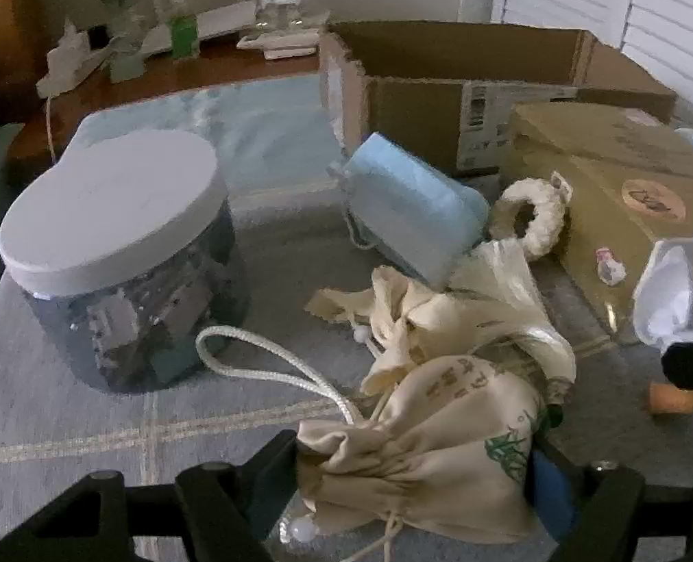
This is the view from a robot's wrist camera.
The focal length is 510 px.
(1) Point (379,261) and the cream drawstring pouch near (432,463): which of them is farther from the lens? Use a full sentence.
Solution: Of point (379,261) and the cream drawstring pouch near (432,463), the one with the larger depth is point (379,261).
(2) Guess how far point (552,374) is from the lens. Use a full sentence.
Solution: From the viewpoint of this photo, point (552,374) is 17.0 cm away.
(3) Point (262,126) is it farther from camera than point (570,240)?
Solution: Yes
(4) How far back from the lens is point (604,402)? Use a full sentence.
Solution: The depth of point (604,402) is 17.8 cm.
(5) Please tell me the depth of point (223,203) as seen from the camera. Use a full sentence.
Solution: The estimated depth of point (223,203) from the camera is 19.6 cm.
